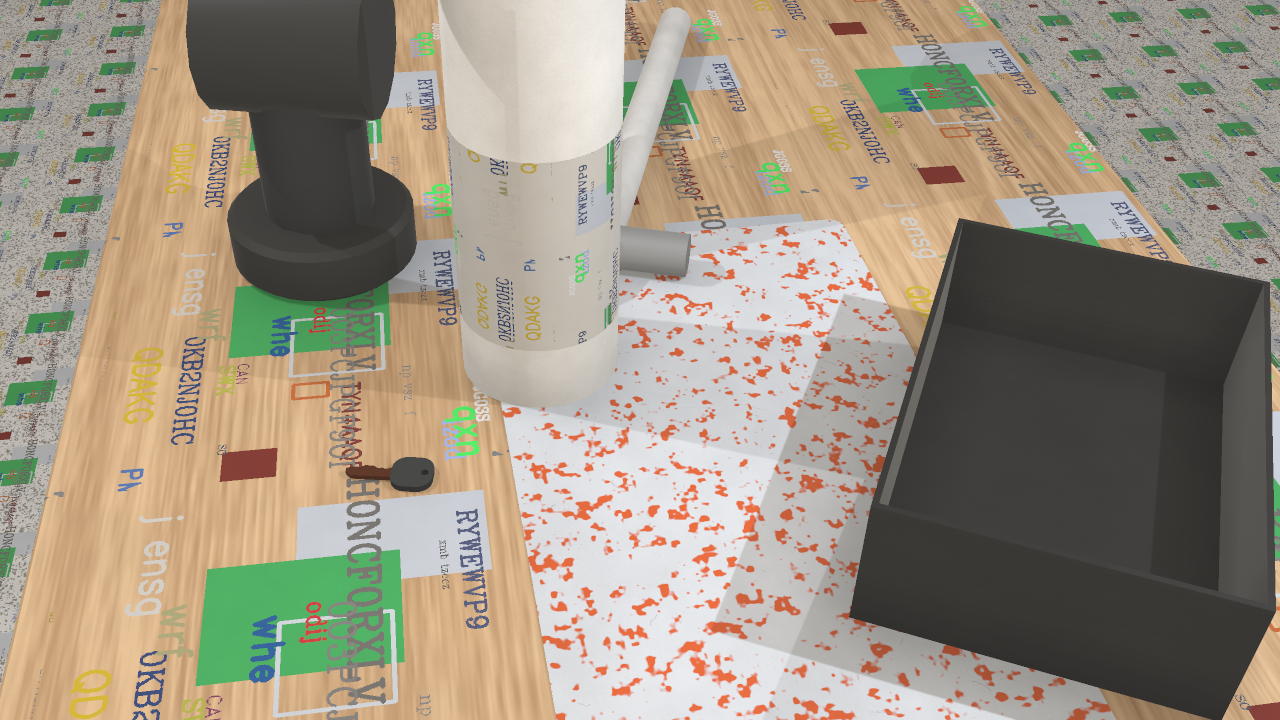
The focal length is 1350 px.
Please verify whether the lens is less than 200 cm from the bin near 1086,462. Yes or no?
yes
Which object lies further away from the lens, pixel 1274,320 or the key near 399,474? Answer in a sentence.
Looking at pixel 1274,320 and the key near 399,474, the one further back is pixel 1274,320.
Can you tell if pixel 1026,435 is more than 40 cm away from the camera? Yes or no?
yes
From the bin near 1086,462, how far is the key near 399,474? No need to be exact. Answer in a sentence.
Going straight from the bin near 1086,462 to the key near 399,474 covers 36 cm.
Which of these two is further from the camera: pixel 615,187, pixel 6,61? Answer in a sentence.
Between pixel 615,187 and pixel 6,61, the greater distance from the camera belongs to pixel 6,61.
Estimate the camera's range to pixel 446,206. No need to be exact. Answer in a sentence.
Pixel 446,206 has a depth from the camera of 89 cm.
